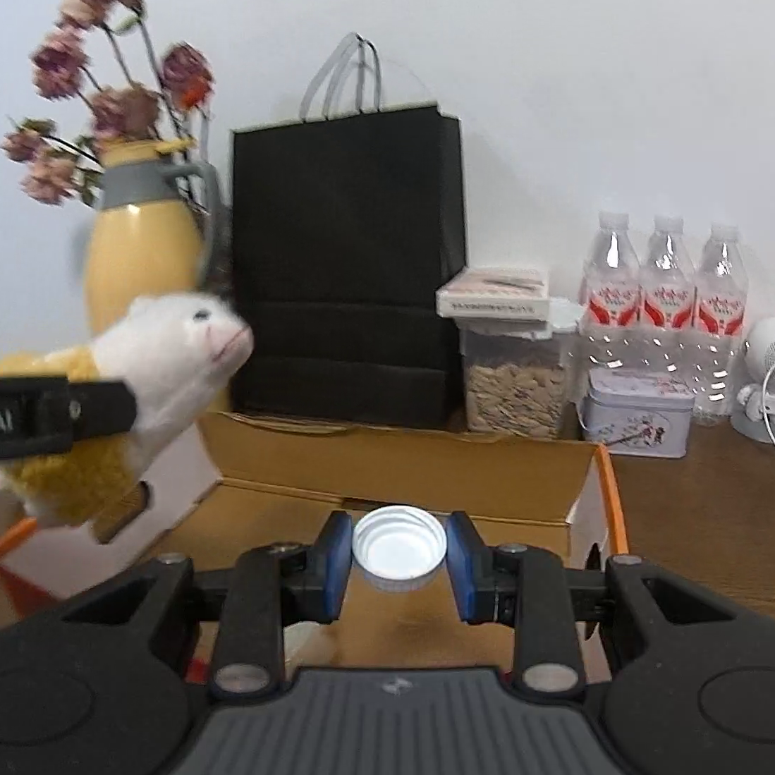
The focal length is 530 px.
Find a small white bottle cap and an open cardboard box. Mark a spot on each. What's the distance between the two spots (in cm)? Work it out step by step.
Small white bottle cap: pixel (398, 544), depth ≈ 12.9 cm
Open cardboard box: pixel (398, 455), depth ≈ 38.4 cm
Offset in the image plane ≈ 0.4 cm
Depth offset = 38.4 - 12.9 = 25.5 cm
Total distance = √(offset in the image plane² + depth offset²) = √(0.4² + 25.5²) = 25.5 cm
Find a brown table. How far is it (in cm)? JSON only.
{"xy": [750, 561], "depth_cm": 30.5}
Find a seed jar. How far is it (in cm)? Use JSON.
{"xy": [510, 385], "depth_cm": 49.2}
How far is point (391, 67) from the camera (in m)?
0.531
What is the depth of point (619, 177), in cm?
50.2
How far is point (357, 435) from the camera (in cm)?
38.7
